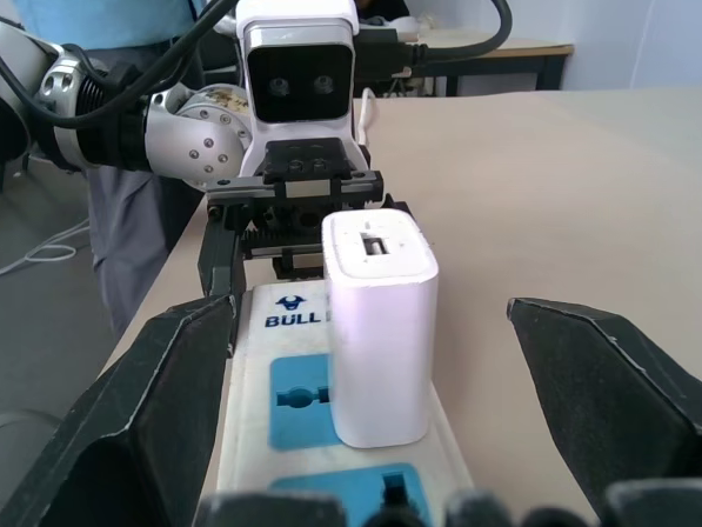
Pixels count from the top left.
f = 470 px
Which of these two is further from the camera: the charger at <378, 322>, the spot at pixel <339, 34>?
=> spot at pixel <339, 34>
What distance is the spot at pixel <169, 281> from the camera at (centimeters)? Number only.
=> 27
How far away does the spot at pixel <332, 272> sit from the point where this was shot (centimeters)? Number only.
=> 10
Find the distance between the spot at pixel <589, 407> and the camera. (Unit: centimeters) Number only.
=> 8
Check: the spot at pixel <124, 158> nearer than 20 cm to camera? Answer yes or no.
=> no
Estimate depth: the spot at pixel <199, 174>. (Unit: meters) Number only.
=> 0.30
